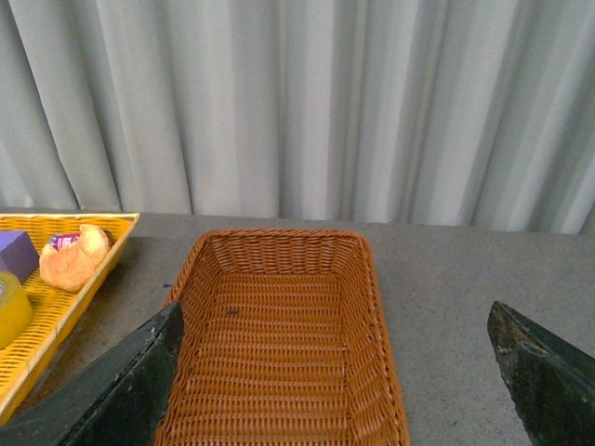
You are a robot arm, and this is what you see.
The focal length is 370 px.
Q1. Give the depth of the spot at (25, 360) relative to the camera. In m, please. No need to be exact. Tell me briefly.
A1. Estimated at 0.42 metres.

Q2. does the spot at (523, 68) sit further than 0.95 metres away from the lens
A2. No.

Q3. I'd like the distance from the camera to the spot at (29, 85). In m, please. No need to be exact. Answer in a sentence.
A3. It's roughly 0.61 metres from the lens.

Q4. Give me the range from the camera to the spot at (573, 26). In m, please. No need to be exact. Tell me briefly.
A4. Roughly 0.53 metres.

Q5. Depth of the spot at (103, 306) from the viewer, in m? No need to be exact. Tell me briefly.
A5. 0.51 metres from the camera.

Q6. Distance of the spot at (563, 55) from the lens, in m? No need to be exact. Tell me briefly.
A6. Estimated at 0.54 metres.

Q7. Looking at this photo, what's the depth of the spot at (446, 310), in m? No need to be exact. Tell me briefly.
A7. 0.50 metres or so.

